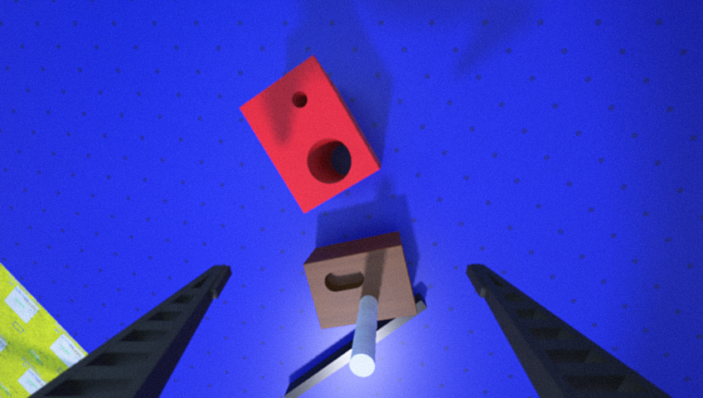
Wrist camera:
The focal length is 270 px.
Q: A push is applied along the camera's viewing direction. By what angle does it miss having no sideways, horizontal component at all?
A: 11 deg
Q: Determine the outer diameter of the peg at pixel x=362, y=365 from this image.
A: 0.6 inches
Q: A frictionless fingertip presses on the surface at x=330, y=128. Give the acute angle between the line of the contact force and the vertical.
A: 0 deg
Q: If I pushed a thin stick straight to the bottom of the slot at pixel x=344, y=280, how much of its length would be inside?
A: 0.4 inches
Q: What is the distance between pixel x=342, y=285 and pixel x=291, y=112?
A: 5.6 inches
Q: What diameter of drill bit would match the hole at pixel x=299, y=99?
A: 0.4 inches
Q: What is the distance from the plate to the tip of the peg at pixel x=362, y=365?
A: 2.6 inches
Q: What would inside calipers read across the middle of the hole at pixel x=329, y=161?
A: 1.1 inches
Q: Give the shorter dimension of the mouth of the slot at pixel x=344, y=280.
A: 0.7 inches
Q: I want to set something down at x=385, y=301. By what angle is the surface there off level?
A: 0 deg
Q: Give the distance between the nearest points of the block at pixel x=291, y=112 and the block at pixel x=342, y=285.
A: 1.8 inches
